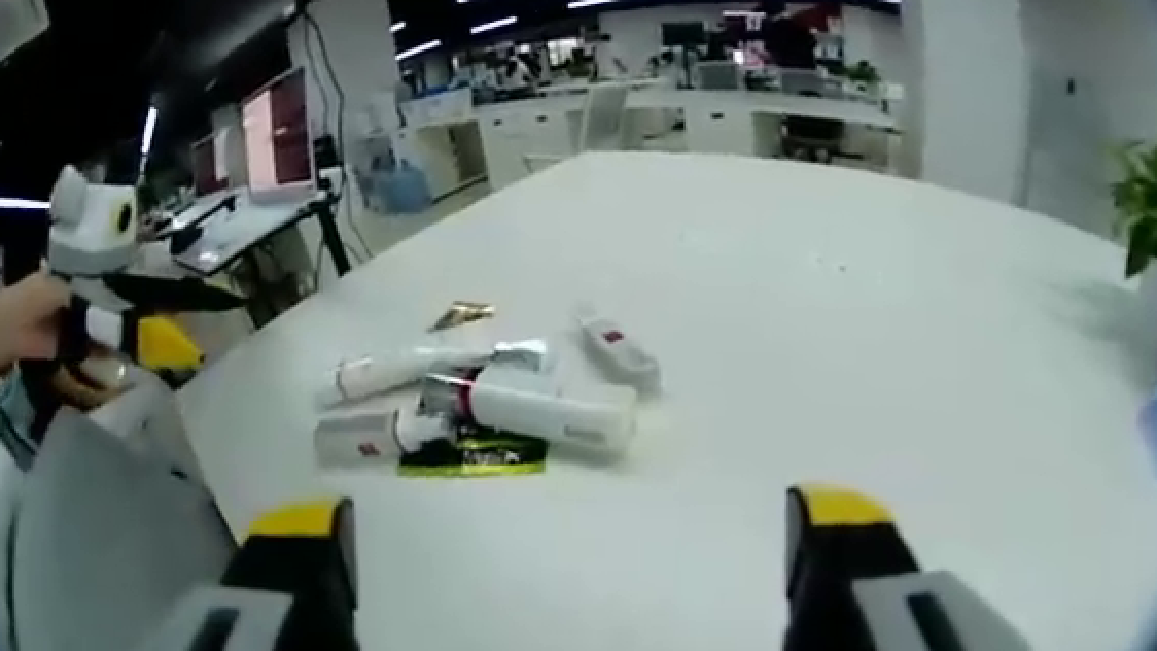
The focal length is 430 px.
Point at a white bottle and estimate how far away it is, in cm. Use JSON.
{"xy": [503, 398], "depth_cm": 30.5}
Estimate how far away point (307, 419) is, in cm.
35.5
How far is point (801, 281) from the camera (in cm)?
45.1
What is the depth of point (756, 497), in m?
0.238
